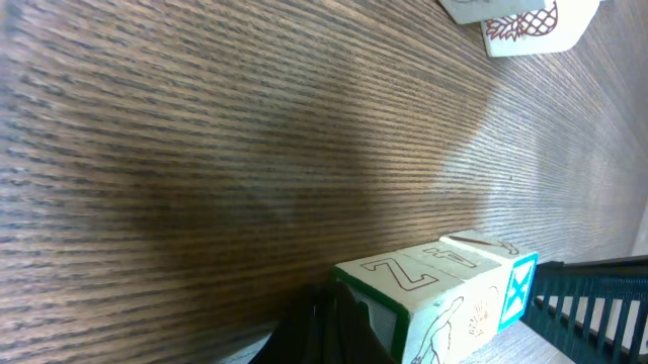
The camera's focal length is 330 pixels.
Query: Which one is farther, camera-wise: the point at <601, 73> or the point at <424, 286>?
Result: point at <601, 73>
Query: Distance of the point at <204, 295> relative to the point at <533, 306>? Measure in mm. Digits only.
Result: 142
Query: depth from camera for the point at <204, 295>
Measure in mm. Digits only.
Result: 77
Query: Give the 3D distance separating the point at <501, 28> and the point at <107, 274>. Measure in mm. Digits only.
Result: 147
Query: Less than 70mm from the camera: is that where the point at <501, 28> is? Reply YES or NO.
Result: NO
Query: Distance of the point at <266, 336> relative to the point at <601, 73>? Measure in mm. Digits only.
Result: 314
